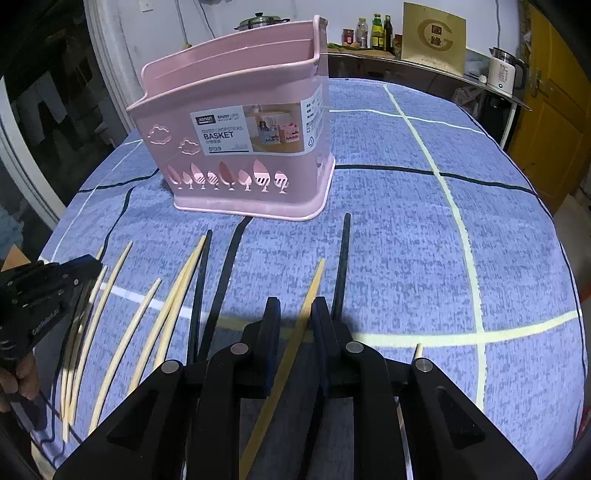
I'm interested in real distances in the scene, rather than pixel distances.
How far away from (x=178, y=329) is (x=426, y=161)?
264 mm

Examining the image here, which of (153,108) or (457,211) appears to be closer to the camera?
(153,108)

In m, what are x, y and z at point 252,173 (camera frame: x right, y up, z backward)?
(-0.028, 0.050, -0.147)

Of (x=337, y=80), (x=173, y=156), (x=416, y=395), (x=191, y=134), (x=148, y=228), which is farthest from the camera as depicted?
(x=337, y=80)

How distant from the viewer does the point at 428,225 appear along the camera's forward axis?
14.8 cm

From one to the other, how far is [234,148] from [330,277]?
101mm

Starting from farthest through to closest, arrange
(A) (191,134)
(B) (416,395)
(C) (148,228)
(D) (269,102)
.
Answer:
(C) (148,228) > (A) (191,134) > (D) (269,102) > (B) (416,395)

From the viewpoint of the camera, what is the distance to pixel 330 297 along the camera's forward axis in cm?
12.9

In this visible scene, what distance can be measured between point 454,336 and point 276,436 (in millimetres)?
113

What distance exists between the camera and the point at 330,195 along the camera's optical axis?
17.7 cm

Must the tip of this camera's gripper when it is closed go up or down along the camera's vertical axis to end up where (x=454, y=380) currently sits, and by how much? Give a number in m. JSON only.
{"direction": "down", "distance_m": 0.038}

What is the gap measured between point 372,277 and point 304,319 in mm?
48

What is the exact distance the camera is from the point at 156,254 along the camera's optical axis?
0.540 ft

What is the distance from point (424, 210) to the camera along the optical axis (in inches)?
6.17

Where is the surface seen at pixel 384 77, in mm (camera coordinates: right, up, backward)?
(519, 980, -956)

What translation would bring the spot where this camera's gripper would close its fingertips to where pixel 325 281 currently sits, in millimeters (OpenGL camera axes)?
(18, 16, -6)

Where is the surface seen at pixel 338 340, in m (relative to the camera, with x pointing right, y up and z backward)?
(0.018, -0.038, -0.085)

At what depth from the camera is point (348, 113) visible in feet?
0.905

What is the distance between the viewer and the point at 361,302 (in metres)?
0.124

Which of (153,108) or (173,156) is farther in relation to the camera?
(173,156)

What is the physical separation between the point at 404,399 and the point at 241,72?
0.158 m

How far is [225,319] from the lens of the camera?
0.129 metres

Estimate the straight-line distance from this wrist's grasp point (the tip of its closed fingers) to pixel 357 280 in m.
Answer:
0.041

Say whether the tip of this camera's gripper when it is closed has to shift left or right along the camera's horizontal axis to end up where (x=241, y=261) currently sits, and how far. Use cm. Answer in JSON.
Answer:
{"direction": "left", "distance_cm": 3.6}

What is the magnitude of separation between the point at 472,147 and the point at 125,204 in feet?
1.477

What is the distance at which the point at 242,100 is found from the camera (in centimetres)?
10.1

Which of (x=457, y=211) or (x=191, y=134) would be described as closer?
(x=191, y=134)
